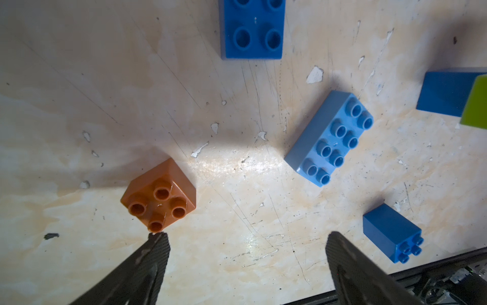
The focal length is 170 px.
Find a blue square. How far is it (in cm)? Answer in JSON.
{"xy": [338, 123], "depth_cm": 11.6}
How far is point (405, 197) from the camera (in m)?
0.211
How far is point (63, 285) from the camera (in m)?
0.128
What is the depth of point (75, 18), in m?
0.080
